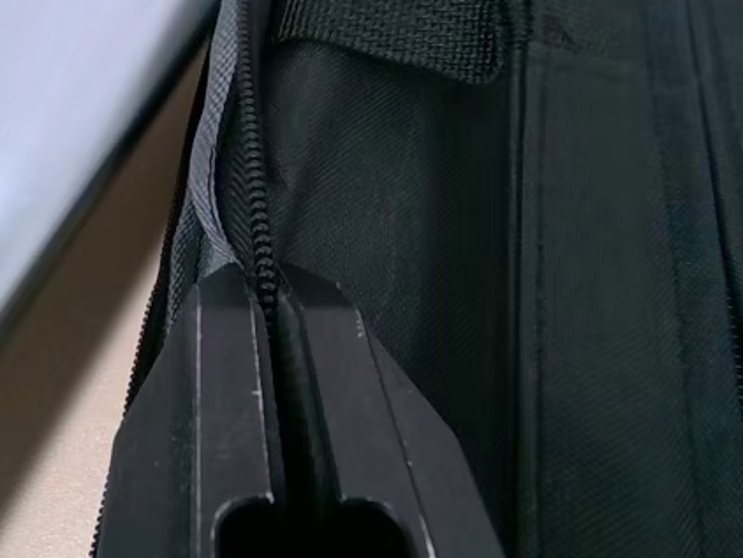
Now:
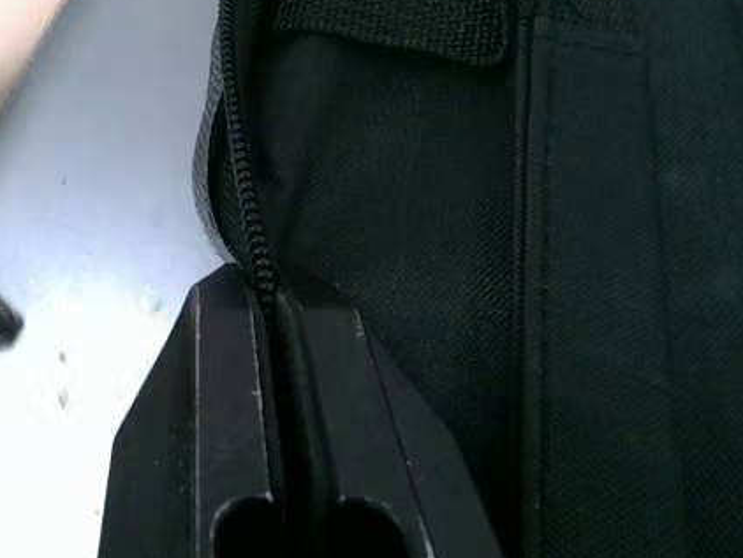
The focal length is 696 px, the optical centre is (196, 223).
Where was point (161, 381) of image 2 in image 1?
on the gripper
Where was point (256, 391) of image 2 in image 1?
on the gripper
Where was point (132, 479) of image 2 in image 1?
on the gripper
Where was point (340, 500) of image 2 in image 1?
on the gripper
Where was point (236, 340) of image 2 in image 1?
on the gripper
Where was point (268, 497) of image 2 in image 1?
on the gripper
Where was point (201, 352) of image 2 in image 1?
on the gripper
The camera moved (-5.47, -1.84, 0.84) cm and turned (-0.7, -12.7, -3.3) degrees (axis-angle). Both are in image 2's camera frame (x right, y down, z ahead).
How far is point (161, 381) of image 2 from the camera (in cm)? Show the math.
In image 1: it moves with the camera, so can't triangulate
Estimated depth ~ 7.0 cm
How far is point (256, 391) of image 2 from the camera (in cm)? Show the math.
In image 1: it moves with the camera, so can't triangulate
Estimated depth ~ 6.6 cm
